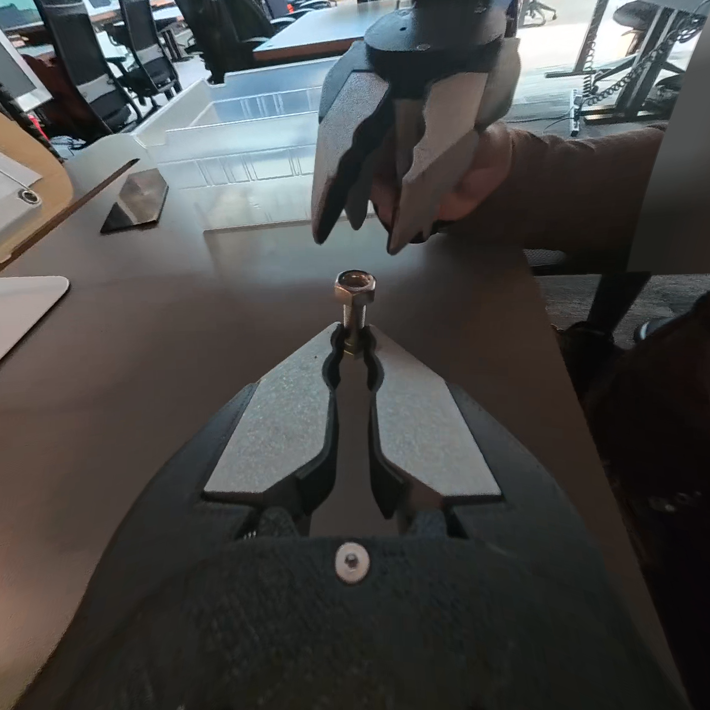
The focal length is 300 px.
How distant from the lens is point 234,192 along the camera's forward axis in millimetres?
317

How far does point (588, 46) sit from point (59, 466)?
4151 millimetres

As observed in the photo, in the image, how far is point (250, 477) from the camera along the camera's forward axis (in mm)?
67

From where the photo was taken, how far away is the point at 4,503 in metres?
0.185

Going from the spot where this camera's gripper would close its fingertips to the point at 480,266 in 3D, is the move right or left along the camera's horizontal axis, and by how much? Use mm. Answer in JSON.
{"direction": "right", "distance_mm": 114}

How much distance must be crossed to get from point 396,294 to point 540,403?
0.136m

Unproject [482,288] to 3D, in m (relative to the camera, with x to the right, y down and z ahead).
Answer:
(0.108, -0.057, 0.253)

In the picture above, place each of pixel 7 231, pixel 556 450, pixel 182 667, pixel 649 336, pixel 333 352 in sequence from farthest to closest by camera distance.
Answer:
pixel 649 336
pixel 7 231
pixel 556 450
pixel 333 352
pixel 182 667

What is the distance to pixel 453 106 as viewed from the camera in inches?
5.21

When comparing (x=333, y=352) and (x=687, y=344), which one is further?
(x=687, y=344)

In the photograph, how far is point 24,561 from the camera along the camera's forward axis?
16.4 centimetres

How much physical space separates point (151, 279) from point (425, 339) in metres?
0.287

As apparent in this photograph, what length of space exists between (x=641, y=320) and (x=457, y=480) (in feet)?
4.859

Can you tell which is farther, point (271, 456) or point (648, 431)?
point (648, 431)

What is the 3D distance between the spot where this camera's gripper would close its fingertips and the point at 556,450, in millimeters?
136

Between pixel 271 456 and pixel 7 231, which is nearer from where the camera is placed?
pixel 271 456

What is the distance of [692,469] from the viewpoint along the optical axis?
20.0 centimetres

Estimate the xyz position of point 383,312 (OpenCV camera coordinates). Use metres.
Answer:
(0.024, -0.035, 0.249)

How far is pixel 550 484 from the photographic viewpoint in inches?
2.61

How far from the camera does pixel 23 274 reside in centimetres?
34.4

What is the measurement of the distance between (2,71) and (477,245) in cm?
98.3

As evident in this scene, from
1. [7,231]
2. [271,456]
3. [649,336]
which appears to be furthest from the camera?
[649,336]

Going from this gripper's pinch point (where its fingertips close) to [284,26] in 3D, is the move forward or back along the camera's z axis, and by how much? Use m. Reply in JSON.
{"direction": "forward", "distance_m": 1.539}

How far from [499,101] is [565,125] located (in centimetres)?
294.9

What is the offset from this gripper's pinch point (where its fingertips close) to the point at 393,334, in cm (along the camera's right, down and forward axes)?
(3.1, -0.1, 8.1)

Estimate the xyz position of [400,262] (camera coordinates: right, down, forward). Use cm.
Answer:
(4.4, -8.8, 28.4)

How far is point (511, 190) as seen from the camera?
25.0 cm
